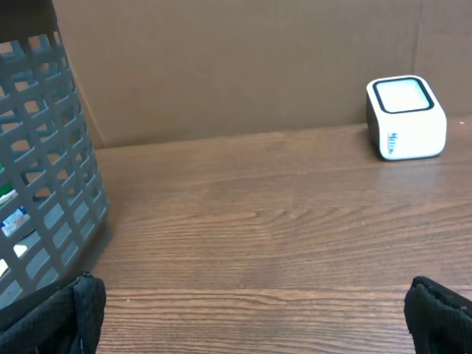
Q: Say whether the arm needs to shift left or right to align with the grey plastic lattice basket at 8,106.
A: left
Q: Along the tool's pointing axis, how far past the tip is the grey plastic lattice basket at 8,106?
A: approx. 6.8 inches
